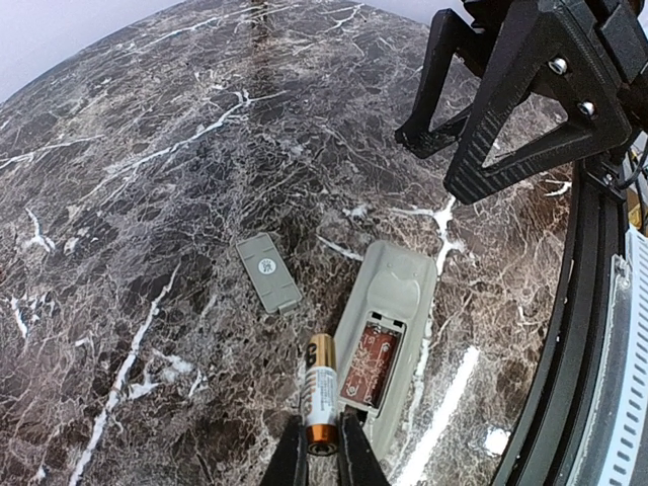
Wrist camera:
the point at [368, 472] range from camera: 0.062 m
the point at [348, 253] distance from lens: 0.235 m
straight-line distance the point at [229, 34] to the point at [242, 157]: 0.275 m
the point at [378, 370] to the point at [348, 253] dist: 0.086 m
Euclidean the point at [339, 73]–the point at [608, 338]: 0.381 m
